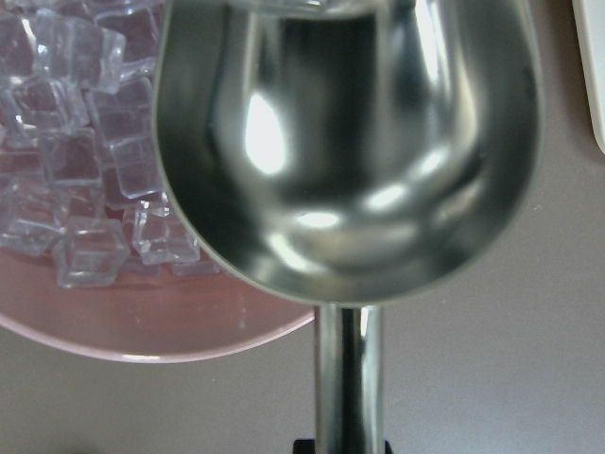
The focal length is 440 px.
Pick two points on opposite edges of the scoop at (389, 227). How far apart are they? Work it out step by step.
Physical size ≈ 8.3 cm
Edge pixels: (191, 227), (503, 227)
Size in the image = 503 - 191 = 312 px
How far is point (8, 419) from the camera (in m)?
0.249
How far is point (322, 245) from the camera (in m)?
0.127
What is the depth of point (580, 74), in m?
0.271
